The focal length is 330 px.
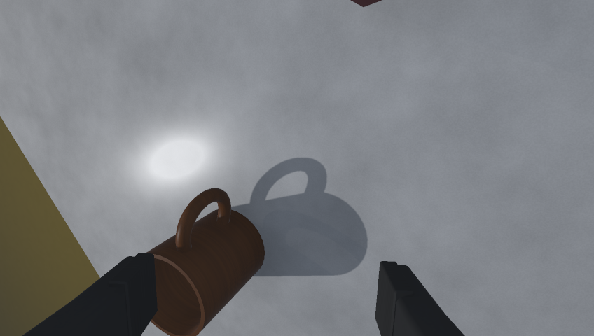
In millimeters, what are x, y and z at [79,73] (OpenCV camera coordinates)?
(-207, -90, 318)

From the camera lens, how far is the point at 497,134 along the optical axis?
0.187m

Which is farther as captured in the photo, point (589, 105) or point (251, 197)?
point (251, 197)

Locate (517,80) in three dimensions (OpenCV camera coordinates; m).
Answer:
(0.117, -0.046, 0.176)

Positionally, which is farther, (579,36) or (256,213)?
(256,213)

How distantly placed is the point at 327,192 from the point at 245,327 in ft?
0.564

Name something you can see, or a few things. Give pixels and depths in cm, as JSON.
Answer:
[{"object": "mug", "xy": [204, 264], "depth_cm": 22.6}]

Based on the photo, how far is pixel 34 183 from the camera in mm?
2166

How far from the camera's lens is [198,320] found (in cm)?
24.6

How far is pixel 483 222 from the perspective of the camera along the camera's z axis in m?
0.204

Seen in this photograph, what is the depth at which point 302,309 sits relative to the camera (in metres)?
0.285

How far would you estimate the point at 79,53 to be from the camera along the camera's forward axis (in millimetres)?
310

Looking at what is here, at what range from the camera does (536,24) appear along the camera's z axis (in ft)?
0.547

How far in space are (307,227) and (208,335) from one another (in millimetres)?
188

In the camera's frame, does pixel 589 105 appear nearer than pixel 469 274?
Yes

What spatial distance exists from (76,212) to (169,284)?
200 millimetres

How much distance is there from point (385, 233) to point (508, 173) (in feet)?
0.276

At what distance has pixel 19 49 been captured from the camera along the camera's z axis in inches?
13.60
